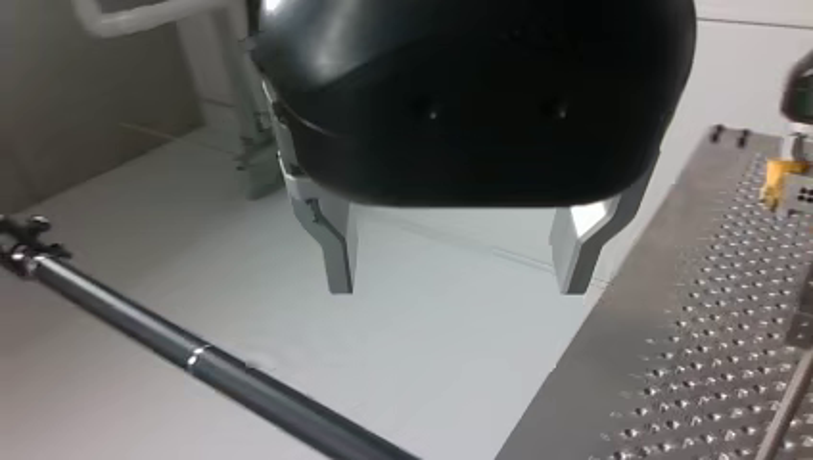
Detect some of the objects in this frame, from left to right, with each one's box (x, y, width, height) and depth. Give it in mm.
- black metal pole: [29, 257, 387, 203]; 411 mm
- perforated metal plank: [499, 130, 314, 330]; 427 mm

